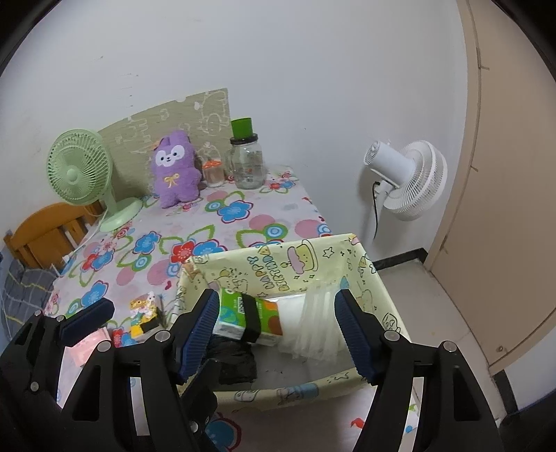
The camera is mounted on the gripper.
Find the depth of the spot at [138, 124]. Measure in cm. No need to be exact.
Approx. 50 centimeters.
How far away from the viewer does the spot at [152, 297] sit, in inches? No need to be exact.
Approx. 11 inches.
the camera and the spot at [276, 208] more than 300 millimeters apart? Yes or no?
Yes.
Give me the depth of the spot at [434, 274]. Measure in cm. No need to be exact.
Approx. 108 centimeters.
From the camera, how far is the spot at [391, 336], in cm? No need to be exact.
Approx. 7 centimeters.
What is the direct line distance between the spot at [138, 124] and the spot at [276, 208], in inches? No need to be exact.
Approx. 20 inches.
